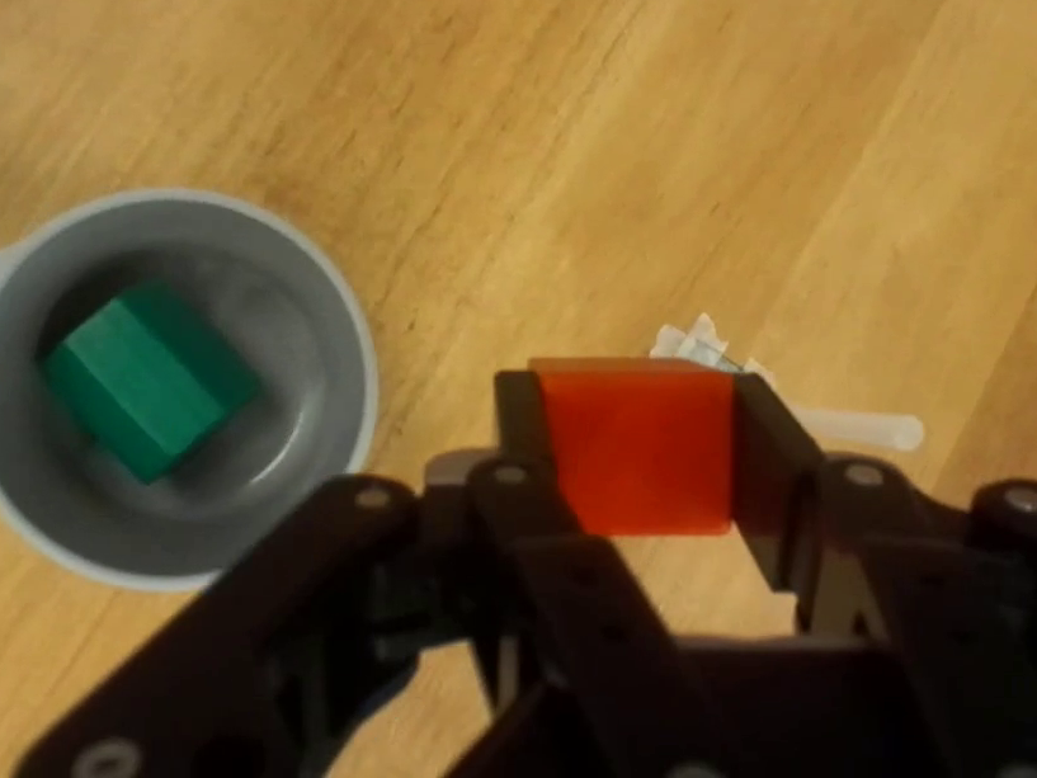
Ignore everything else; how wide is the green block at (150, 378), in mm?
About 37 millimeters.
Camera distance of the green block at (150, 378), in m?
The camera is 0.217 meters from the green block at (150, 378).
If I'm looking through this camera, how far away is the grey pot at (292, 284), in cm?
I'd say 23.9 centimeters.
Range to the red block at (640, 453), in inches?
Maybe 6.3 inches.
